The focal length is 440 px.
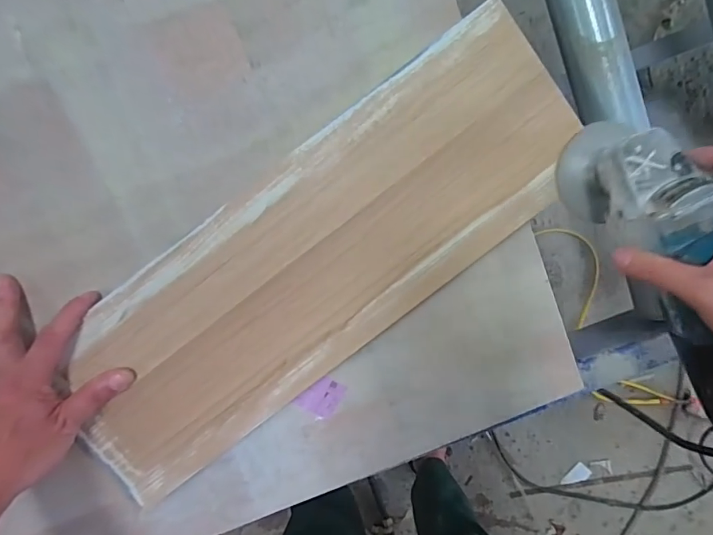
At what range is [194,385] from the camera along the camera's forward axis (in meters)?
0.41

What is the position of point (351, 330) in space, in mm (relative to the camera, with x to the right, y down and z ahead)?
(-4, 59, 411)

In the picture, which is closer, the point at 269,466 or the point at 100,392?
the point at 100,392

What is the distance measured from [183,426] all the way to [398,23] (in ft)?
1.38

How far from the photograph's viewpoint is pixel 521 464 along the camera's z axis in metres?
1.11

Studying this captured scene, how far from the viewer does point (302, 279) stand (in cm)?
40.3

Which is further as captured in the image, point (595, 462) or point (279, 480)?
point (595, 462)

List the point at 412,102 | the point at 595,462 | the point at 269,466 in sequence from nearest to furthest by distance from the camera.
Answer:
the point at 412,102, the point at 269,466, the point at 595,462

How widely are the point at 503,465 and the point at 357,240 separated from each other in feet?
3.15

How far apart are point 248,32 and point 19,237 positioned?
27.6 centimetres

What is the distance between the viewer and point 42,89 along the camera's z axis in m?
0.39

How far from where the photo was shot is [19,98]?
391mm

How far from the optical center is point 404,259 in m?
0.40

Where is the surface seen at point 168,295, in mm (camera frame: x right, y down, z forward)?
(-170, 25, 403)

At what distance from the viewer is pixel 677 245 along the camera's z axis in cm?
30.7

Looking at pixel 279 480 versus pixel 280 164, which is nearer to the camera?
pixel 280 164

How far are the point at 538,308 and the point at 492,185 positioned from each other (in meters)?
0.13

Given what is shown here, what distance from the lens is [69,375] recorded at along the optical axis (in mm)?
413

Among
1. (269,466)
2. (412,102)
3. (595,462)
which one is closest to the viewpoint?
(412,102)

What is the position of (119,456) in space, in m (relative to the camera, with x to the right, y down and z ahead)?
(-0.222, 0.177, 0.424)

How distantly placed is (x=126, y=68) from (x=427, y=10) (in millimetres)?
269

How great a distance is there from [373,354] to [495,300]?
0.426ft

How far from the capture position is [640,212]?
1.068ft
